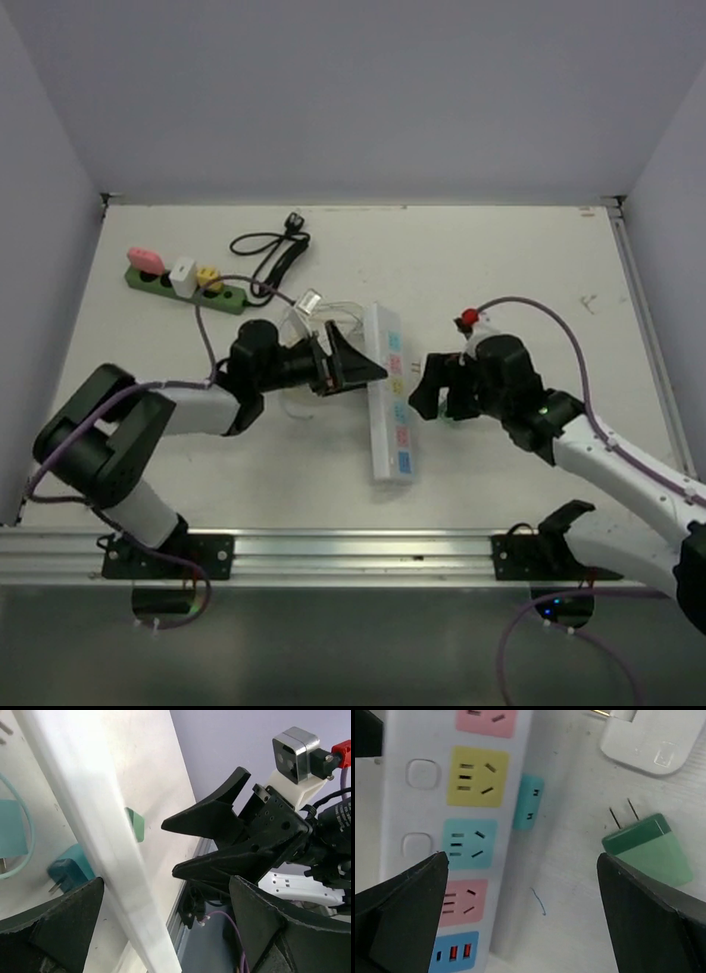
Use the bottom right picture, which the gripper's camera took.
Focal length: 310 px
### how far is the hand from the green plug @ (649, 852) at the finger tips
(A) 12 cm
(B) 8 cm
(B) 8 cm

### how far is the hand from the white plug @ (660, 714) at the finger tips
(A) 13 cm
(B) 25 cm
(A) 13 cm

